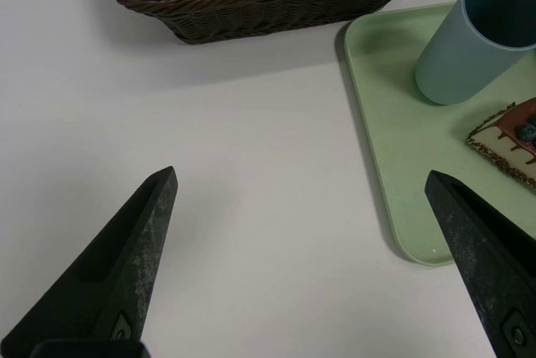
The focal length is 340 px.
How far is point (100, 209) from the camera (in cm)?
31.9
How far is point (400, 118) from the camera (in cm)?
34.3
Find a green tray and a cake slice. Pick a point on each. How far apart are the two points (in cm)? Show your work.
Green tray: pixel (417, 129), depth ≈ 34.1 cm
Cake slice: pixel (521, 137), depth ≈ 28.8 cm
Gap across the image ≈ 7.1 cm
Depth gap = 34.1 - 28.8 = 5.3 cm
Total distance = √(gap across the image² + depth gap²) = √(7.1² + 5.3²) = 8.9 cm
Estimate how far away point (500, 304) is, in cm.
8.6
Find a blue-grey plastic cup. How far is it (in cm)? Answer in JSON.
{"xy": [496, 32], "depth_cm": 29.9}
